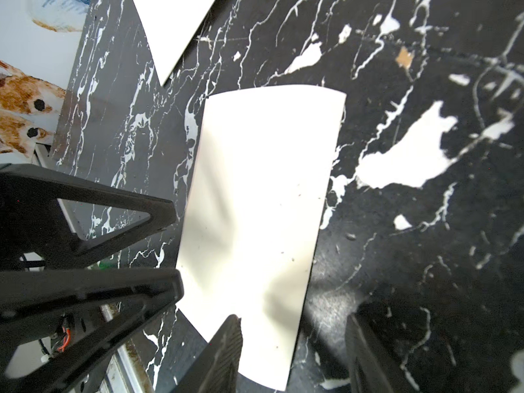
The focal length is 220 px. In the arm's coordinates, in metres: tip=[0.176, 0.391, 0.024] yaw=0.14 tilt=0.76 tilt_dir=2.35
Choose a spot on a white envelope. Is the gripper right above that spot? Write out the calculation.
White envelope: at (270, 130)
Going straight down, the gripper lands at: (310, 313)
Gap right in the image ≈ -0.025 m
Gap up in the image ≈ 0.090 m
Image right, in the arm's axes = (cos(yaw), sin(yaw)) = (cos(0.14), sin(0.14)) = (0.990, 0.140)
Image up, in the arm's axes = (-sin(yaw), cos(yaw)) = (-0.140, 0.990)
Move = gap right * image right + gap up * image up = -0.025 * (0.990, 0.140) + 0.090 * (-0.140, 0.990) = (-0.037, 0.086) m
Goal = tip + move = (0.176, 0.391) + (-0.037, 0.086) = (0.139, 0.477) m
Distance to move = sqrt((-0.037)^2 + 0.086^2) = 0.094 m
Lined up (within 0.02 m)? 0.094 >= 0.02, so no
